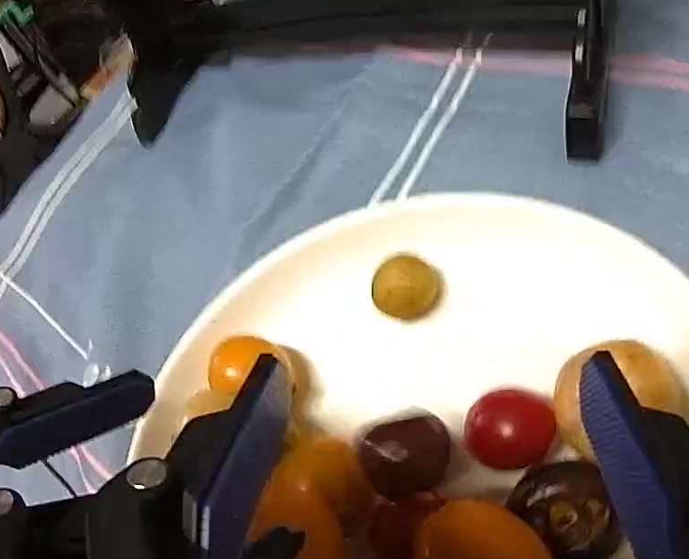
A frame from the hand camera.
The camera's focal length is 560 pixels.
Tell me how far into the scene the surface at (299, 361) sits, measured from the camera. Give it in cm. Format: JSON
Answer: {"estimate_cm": 24.9}
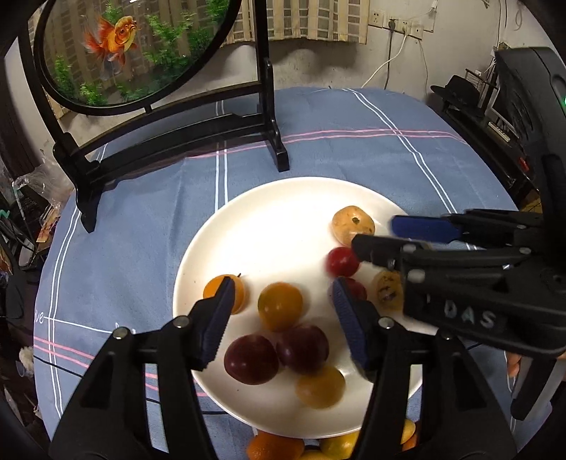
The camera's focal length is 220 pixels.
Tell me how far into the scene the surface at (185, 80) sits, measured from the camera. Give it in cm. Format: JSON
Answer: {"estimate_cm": 21.5}
